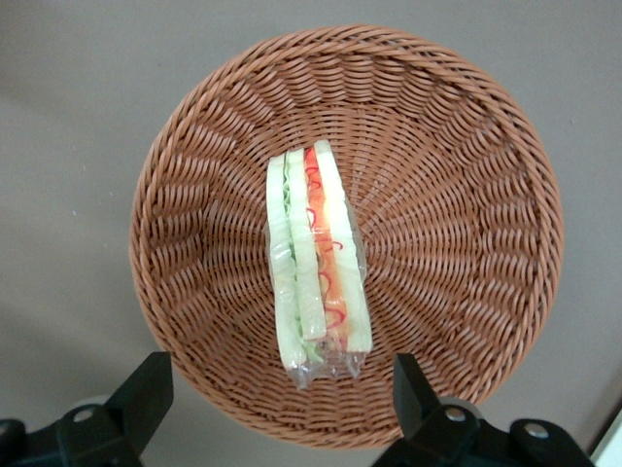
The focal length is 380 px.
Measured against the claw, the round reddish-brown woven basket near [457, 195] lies right.
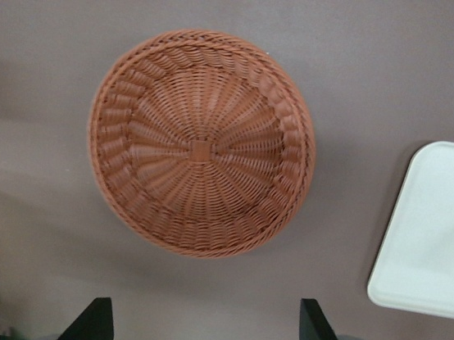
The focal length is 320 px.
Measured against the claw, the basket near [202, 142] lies left.
